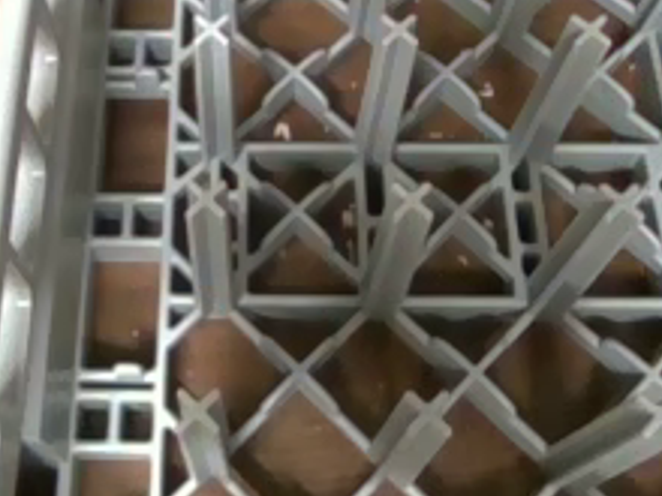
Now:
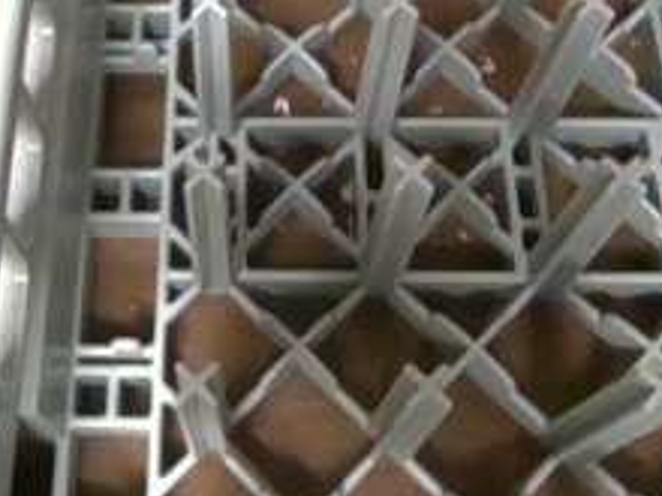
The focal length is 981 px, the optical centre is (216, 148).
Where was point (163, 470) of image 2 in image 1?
[165, 495]
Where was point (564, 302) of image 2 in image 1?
[563, 327]
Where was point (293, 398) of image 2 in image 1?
[294, 423]
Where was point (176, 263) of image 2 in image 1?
[177, 287]
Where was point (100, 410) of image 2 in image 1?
[102, 434]
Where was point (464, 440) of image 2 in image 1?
[465, 466]
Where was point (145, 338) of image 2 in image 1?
[147, 363]
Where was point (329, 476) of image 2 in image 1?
out of view
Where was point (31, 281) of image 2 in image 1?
[34, 306]
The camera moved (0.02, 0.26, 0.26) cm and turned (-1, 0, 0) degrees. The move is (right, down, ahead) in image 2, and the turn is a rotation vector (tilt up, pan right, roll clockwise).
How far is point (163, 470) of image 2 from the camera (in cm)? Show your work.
Same point in image 1: (165, 495)
Lens distortion: small
Without the rotation = (165, 495) rotated by (1, 0, 0) degrees = (165, 476)
Disparity in y = 476 − 470 = 6 px, too small to triangulate
Estimated depth ≈ 29.4 cm
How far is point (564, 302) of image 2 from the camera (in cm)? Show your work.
Same point in image 1: (563, 327)
Lens distortion: small
Without the rotation = (563, 327) rotated by (1, 0, 0) degrees = (562, 309)
Disparity in y = 309 − 302 = 7 px, too small to triangulate
Estimated depth ≈ 30.9 cm
